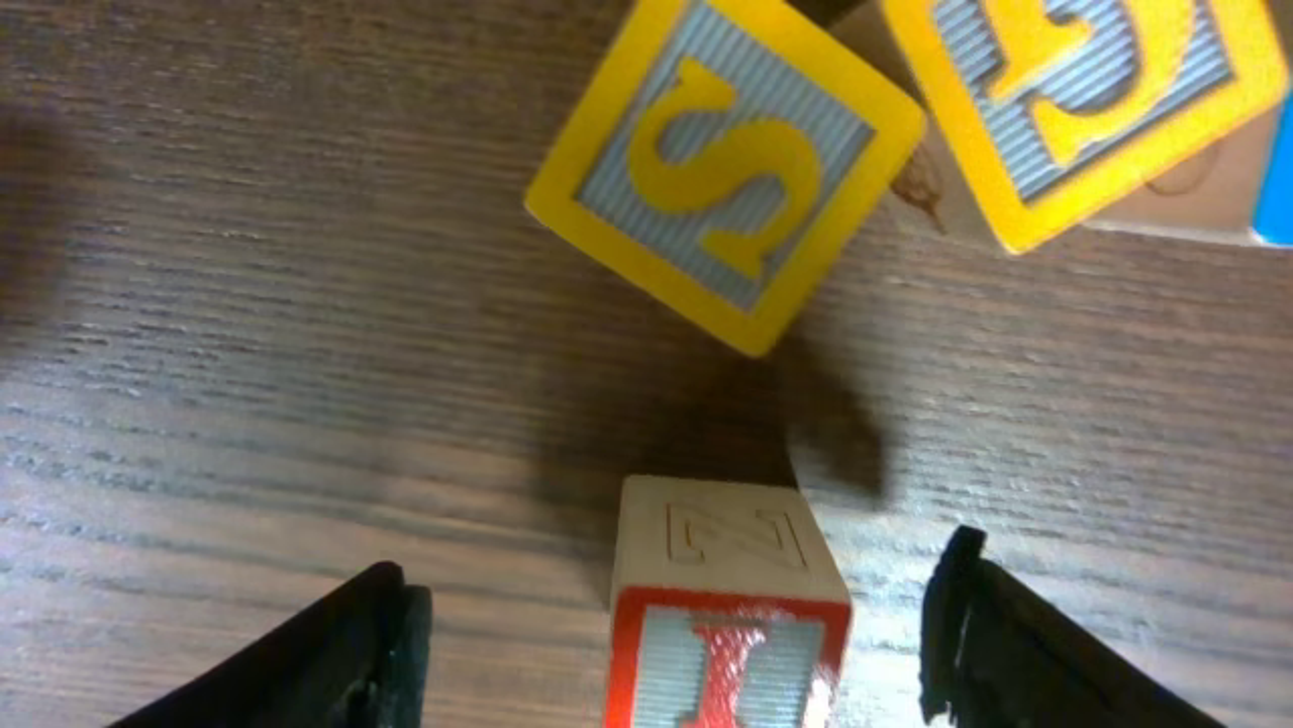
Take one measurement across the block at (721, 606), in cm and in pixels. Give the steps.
Actual span ~ 3.0 cm
Opposite edges: (612, 600), (850, 614)
Span in the image = sqrt((850 - 612)**2 + (614 - 600)**2) = 238 px
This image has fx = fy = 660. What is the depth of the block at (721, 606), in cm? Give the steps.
Depth = focal length * actual span / span in the image = 660 * 3.0 / 238 = 8.3 cm
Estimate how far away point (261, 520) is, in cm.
11.2
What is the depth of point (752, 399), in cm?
10.5
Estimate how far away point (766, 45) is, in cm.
6.2
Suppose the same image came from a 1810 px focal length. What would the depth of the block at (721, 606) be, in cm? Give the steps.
Depth = focal length * actual span / span in the image = 1810 * 3.0 / 238 = 22.8 cm
